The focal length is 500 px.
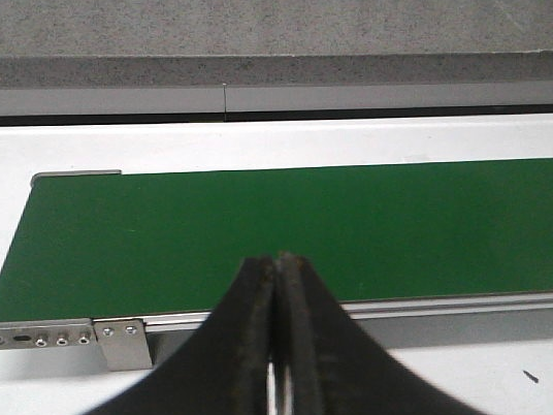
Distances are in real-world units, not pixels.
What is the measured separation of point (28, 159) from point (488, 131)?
1.813 ft

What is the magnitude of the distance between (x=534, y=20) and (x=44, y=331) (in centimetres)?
66.0

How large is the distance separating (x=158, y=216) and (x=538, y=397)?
333mm

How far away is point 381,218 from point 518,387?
166 mm

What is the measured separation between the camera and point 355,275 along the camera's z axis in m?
0.39

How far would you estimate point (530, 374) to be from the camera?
0.42 metres

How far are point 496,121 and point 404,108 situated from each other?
119 mm

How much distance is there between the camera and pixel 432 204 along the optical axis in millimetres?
448

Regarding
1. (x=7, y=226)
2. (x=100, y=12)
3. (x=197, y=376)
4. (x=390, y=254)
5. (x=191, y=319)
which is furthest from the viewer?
(x=100, y=12)

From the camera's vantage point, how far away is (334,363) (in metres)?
0.07

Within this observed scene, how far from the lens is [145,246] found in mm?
407

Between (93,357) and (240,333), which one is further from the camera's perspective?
(93,357)

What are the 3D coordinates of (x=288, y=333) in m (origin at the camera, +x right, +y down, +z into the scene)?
(0.002, 0.023, 0.095)

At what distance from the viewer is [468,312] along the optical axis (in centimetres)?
39.4

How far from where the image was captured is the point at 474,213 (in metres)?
0.44

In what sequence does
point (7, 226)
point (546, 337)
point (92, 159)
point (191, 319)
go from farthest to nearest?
1. point (92, 159)
2. point (7, 226)
3. point (546, 337)
4. point (191, 319)

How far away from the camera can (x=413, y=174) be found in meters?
0.47

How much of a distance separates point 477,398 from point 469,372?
0.02m

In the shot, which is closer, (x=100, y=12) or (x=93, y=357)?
(x=93, y=357)

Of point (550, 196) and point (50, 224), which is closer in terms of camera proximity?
point (50, 224)

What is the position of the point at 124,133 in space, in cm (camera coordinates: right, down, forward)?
(-18.5, -9.0, 61.0)

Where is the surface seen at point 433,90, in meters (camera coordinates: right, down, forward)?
(0.197, -0.147, 0.629)

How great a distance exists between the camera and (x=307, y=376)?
0.07 meters
